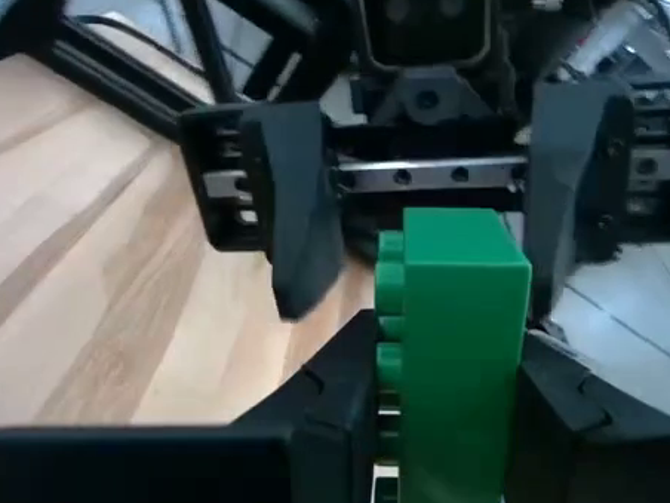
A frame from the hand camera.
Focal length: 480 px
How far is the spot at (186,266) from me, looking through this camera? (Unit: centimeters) 41.6 cm
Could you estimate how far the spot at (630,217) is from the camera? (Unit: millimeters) 162 mm
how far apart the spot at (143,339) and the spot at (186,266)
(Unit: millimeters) 81 mm
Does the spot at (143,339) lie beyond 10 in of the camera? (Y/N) Y
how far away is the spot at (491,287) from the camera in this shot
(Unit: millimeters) 71 mm
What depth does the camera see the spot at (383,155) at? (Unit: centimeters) 17.6 cm
